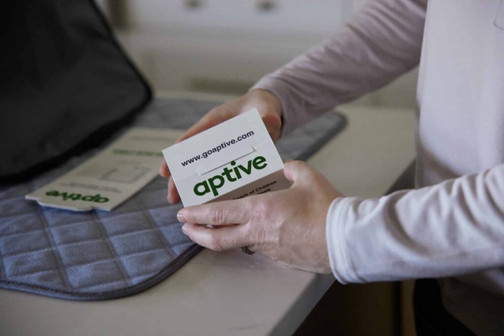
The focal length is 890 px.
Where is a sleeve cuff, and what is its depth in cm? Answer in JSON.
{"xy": [339, 242], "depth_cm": 89.0}
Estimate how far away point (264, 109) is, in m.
1.111
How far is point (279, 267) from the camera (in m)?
0.983
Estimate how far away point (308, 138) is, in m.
1.333
